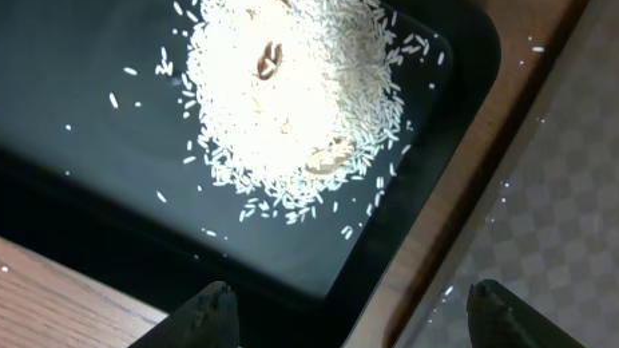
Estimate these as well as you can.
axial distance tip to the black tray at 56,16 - 150 millimetres.
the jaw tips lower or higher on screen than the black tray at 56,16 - Lower.
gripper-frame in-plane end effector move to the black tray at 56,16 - Left 145 millimetres and up 38 millimetres.
